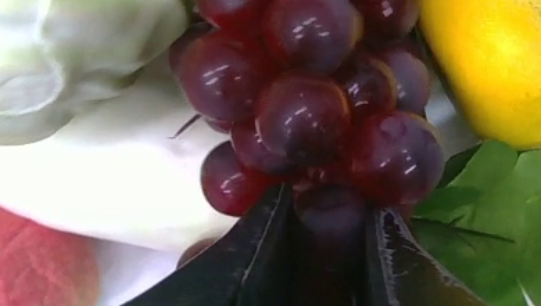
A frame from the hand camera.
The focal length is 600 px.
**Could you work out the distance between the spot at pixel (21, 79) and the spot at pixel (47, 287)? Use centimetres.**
My estimate is 10cm.

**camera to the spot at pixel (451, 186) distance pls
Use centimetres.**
Close to 17cm.

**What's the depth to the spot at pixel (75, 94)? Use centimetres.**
About 14cm.

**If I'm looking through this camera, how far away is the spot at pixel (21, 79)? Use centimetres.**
About 13cm from the camera.

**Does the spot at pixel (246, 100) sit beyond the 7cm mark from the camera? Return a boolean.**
true

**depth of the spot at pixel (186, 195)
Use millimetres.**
The depth is 193mm.

